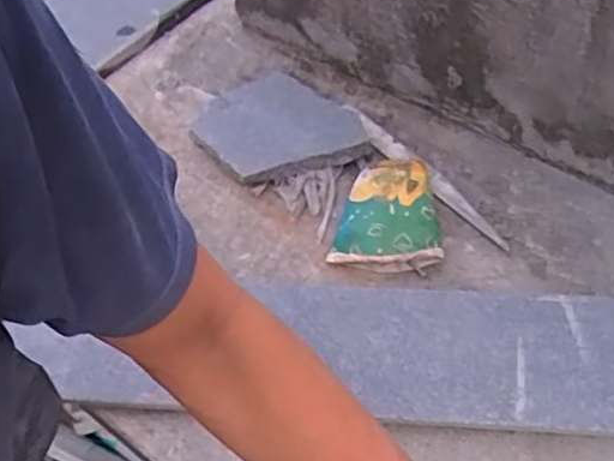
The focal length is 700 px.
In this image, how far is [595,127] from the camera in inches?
25.29

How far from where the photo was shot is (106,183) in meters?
0.301

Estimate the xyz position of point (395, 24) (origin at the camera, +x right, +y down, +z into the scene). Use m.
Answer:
(0.096, -0.220, 0.749)

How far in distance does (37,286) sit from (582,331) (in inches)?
18.03

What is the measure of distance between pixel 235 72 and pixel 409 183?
0.339 meters

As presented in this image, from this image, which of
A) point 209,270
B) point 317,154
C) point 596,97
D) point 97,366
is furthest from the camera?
point 317,154

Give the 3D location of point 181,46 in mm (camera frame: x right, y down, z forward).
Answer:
(-169, -255, 1017)

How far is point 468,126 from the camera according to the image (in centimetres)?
77.8

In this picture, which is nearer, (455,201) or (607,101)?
(607,101)

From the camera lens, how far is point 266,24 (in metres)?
0.942

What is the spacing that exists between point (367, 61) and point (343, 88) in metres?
0.058

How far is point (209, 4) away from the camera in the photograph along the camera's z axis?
1051mm

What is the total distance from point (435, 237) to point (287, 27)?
380 millimetres

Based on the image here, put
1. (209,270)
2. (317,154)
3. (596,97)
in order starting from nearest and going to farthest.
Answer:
(209,270)
(596,97)
(317,154)

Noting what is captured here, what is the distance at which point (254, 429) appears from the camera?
0.414 meters

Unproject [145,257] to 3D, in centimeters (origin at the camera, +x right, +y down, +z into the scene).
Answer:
(-7.2, 1.3, 33.2)

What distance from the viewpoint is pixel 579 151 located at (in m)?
0.679

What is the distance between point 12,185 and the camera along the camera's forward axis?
0.845 feet

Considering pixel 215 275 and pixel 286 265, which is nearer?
pixel 215 275

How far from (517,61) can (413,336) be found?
284mm

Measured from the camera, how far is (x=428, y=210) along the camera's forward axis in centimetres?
69.2

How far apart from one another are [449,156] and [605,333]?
0.276 m
